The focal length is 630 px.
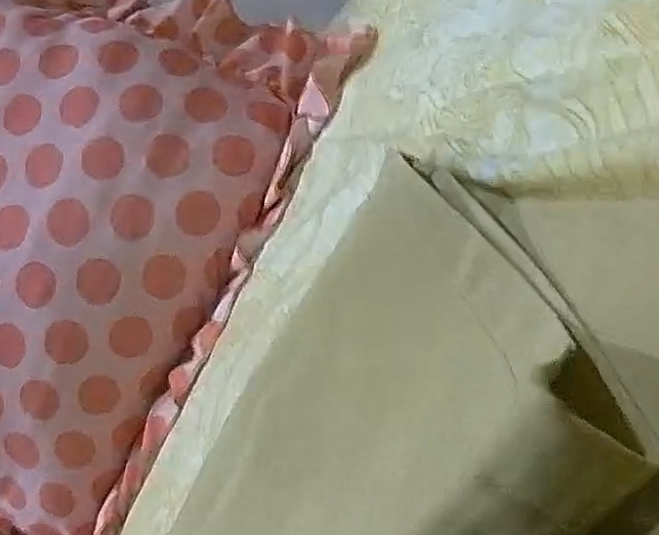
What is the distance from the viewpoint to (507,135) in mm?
175

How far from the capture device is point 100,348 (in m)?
0.35

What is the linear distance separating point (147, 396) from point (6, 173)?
16.4 centimetres

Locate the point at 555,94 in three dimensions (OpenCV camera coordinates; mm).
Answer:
(62, -51, 166)

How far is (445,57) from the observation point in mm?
255

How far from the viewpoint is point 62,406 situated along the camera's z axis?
1.156ft

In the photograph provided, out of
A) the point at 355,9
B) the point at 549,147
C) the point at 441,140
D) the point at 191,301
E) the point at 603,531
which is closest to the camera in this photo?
the point at 603,531

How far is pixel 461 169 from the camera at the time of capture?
189 mm

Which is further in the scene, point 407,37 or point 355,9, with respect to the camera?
point 355,9

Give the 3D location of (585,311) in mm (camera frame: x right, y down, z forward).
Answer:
(53, 7, 124)

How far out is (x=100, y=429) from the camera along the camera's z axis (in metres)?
0.36

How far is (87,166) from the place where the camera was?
350 mm

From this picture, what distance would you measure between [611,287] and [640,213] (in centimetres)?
1.8

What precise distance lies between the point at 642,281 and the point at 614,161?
0.03 metres

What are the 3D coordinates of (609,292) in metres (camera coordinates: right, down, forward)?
(0.057, 0.003, 0.120)

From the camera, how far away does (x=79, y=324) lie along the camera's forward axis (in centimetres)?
34.9

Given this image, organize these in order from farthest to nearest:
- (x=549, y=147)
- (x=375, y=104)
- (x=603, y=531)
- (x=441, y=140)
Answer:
1. (x=375, y=104)
2. (x=441, y=140)
3. (x=549, y=147)
4. (x=603, y=531)

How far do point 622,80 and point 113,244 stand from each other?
0.29 metres

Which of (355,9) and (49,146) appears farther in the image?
(355,9)

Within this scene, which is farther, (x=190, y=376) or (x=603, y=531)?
(x=190, y=376)

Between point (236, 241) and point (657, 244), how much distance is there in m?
0.28

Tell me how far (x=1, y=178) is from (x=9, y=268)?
0.06 m

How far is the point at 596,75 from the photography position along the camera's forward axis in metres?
0.15
